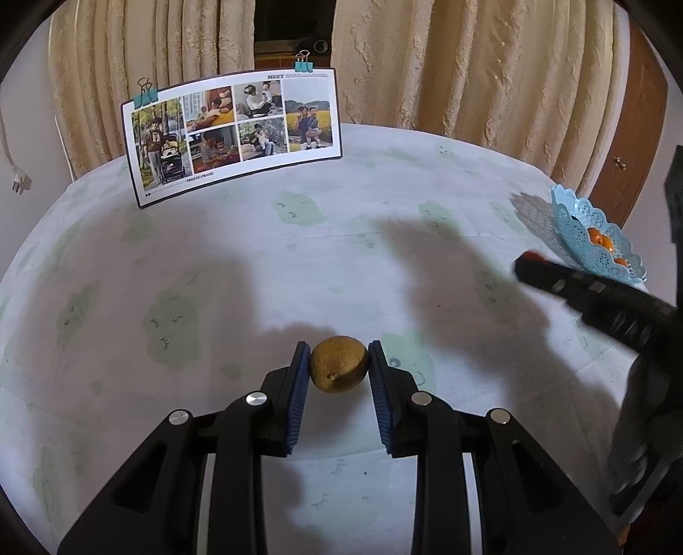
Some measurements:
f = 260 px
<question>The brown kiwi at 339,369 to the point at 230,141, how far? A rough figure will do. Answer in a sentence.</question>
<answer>The 3D distance between the brown kiwi at 339,369 and the point at 230,141 comes to 31 centimeters.</answer>
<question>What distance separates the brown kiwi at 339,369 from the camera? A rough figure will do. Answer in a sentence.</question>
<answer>The z-distance from the camera to the brown kiwi at 339,369 is 11 centimeters.</answer>
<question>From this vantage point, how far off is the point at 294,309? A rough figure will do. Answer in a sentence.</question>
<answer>The distance from the camera to the point at 294,309 is 18 centimeters.</answer>
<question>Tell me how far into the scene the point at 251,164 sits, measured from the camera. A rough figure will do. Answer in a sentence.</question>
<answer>From the look of it, the point at 251,164 is 31 centimeters from the camera.</answer>
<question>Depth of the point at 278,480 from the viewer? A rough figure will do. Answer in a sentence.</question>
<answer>The distance from the camera to the point at 278,480 is 10 centimeters.</answer>
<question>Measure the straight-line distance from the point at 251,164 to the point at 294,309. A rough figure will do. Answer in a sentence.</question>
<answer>The point at 251,164 and the point at 294,309 sit about 23 centimeters from each other.</answer>
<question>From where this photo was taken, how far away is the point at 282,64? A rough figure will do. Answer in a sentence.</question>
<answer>The point at 282,64 sits 50 centimeters from the camera.</answer>
